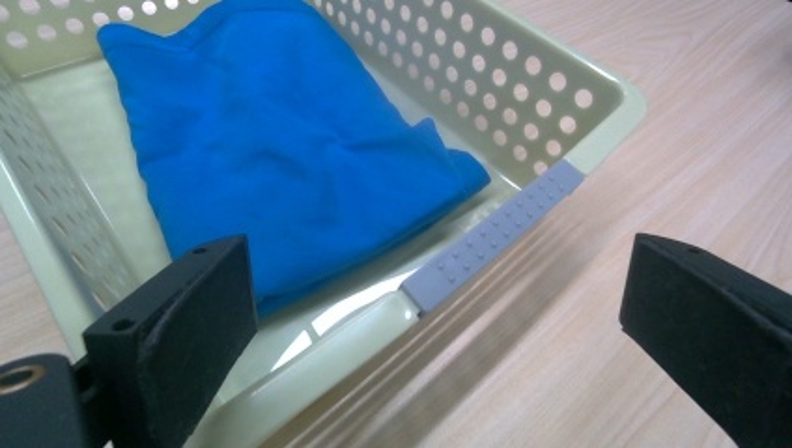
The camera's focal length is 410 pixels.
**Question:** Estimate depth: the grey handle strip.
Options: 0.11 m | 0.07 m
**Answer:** 0.11 m

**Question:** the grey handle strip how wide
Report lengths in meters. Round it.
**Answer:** 0.01 m

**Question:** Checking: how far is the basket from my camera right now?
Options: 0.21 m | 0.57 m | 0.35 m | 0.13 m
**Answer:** 0.21 m

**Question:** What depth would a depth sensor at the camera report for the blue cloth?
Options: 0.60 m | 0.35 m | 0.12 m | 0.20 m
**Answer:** 0.20 m

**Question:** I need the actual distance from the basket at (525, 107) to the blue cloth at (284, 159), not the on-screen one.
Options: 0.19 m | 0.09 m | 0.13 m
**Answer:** 0.13 m

